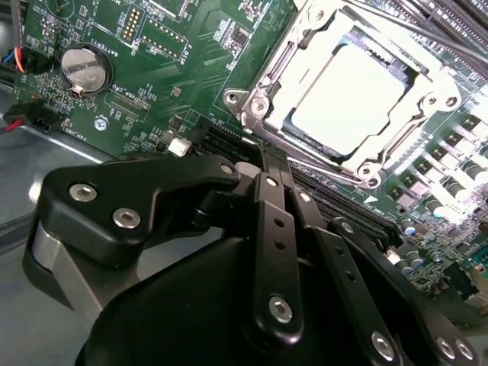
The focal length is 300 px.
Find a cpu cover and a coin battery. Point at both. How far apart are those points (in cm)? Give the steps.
Cpu cover: pixel (278, 69), depth ≈ 13.6 cm
Coin battery: pixel (82, 68), depth ≈ 13.6 cm
Difference in the image plane ≈ 8.9 cm
Depth difference = 13.6 − 13.6 = 0.0 cm
Distance = √(difference in the image plane² + depth difference²) = √(8.9² + 0.0²) = 8.9 cm
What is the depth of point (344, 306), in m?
0.076
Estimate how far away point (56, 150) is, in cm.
15.4
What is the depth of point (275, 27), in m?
0.132
